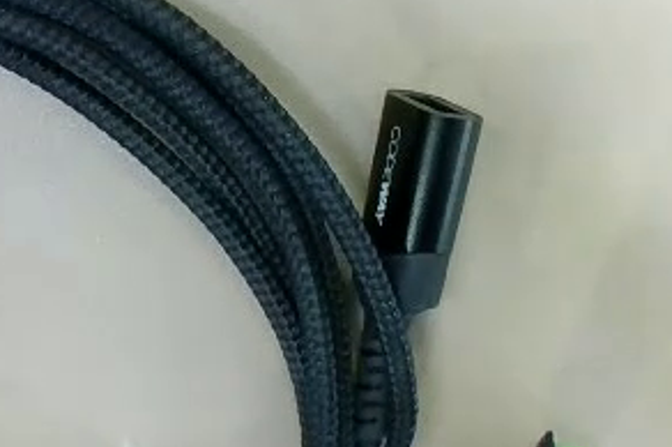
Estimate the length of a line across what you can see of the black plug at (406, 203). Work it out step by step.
Physical size ~ 1.5 cm
Edge pixels: (367, 196), (462, 215)
Size in the image = sqrt((462 - 367)**2 + (215 - 196)**2) = 97 px
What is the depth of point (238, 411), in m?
0.147
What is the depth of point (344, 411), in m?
0.134
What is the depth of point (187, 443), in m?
0.149
